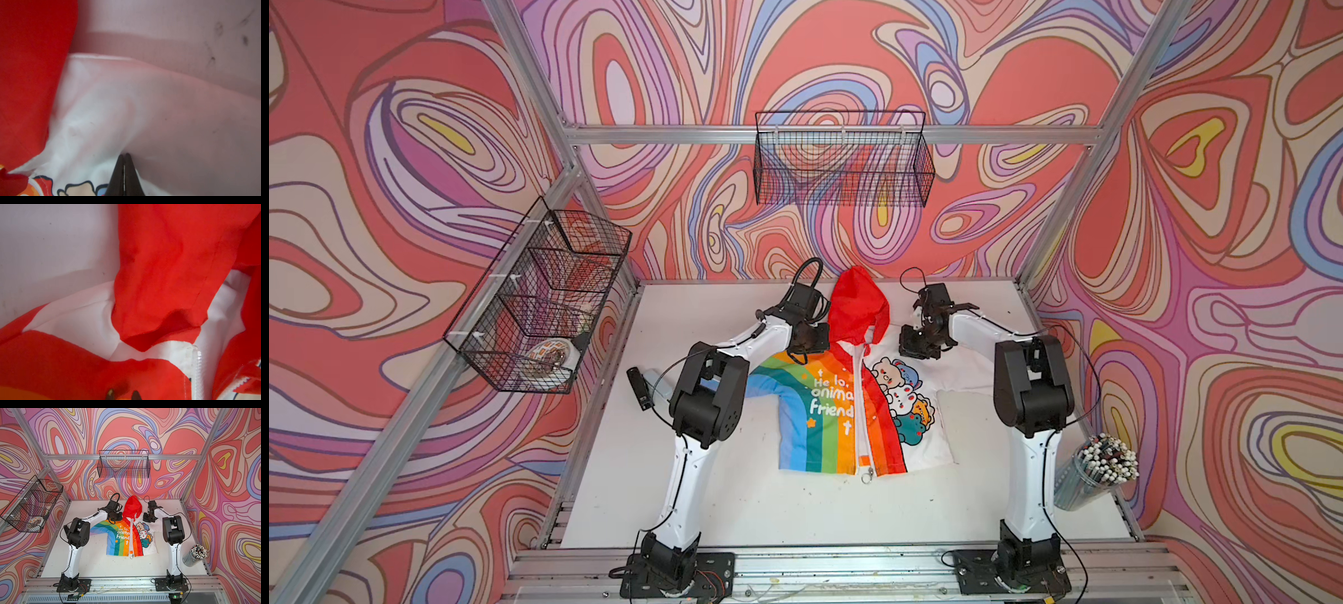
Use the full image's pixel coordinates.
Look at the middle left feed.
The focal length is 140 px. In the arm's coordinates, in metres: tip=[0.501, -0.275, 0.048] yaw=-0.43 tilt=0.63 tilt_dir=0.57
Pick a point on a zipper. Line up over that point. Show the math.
Zipper: pixel (198, 391)
Going straight down, the gripper lands at: (115, 390)
Offset right in the image ≈ 0.091 m
Offset up in the image ≈ -0.018 m
Image right, in the arm's axes = (cos(yaw), sin(yaw)) = (cos(-0.43), sin(-0.43)) = (0.909, -0.417)
Image up, in the arm's axes = (-sin(yaw), cos(yaw)) = (0.417, 0.909)
Move = offset right × image right + offset up × image up = 0.091 × (0.909, -0.417) + (-0.018) × (0.417, 0.909) = (0.075, -0.054) m
New position = tip + move = (0.501, -0.275) + (0.075, -0.054) = (0.576, -0.329) m
Distance to move = √(0.075² + (-0.054)²) = 0.092 m
Lined up to begin with (within 0.02 m)? 0.092 ≥ 0.02, so no
